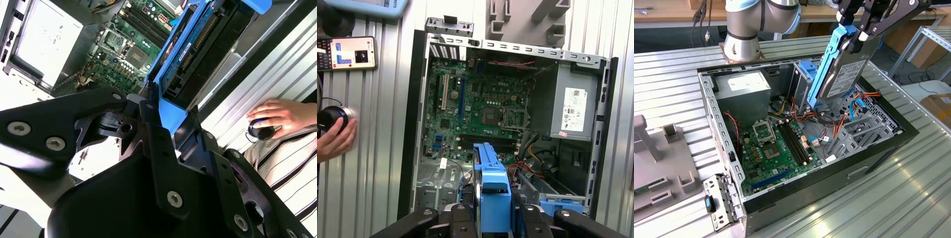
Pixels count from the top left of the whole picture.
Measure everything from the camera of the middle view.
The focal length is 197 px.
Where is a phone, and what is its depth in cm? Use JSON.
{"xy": [346, 52], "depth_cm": 47.1}
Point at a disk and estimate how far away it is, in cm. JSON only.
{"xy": [493, 194], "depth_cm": 13.5}
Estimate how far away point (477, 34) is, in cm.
49.6
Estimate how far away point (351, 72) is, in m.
0.484
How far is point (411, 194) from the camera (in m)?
0.337
